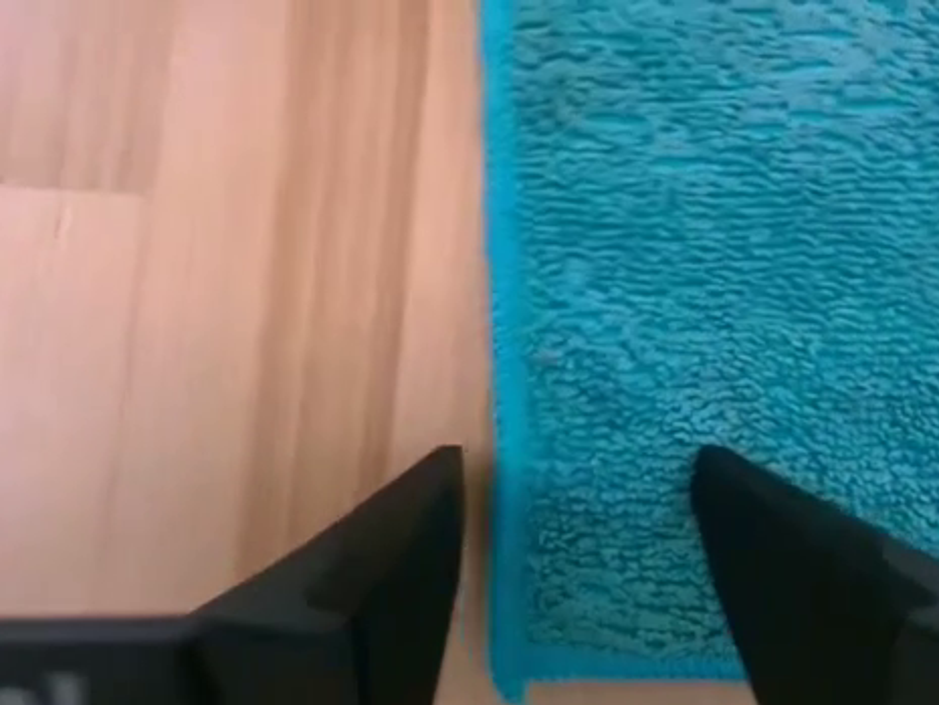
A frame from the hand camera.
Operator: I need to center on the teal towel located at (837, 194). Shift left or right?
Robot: Right, that's it.
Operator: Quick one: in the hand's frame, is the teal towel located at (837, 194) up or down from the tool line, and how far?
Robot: It's 44 mm up.
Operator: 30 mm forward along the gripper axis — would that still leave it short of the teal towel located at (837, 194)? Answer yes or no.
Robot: No
